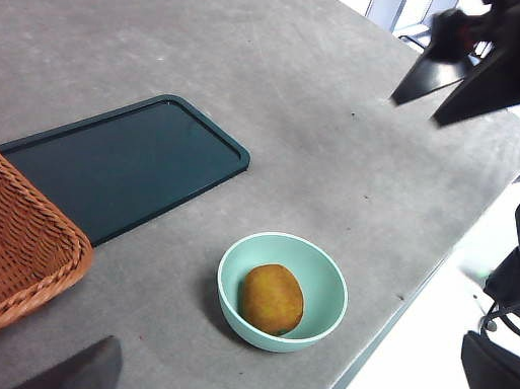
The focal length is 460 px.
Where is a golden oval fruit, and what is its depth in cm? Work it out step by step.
Location: (272, 299)
Edge pixels: (240, 299), (303, 299)
Apparent span = 303 - 240 = 63 px
True span ≈ 5.8 cm
Distance = focal length * true span / apparent span = 460 * 5.8 / 63 = 42.3 cm
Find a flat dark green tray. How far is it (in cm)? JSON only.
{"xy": [124, 164], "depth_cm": 52.9}
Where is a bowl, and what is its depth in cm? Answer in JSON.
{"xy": [321, 281], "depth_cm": 45.2}
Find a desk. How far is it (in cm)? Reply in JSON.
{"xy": [367, 144], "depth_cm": 71.4}
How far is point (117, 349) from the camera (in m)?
0.122
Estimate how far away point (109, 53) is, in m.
0.674
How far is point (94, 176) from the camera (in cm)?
50.3
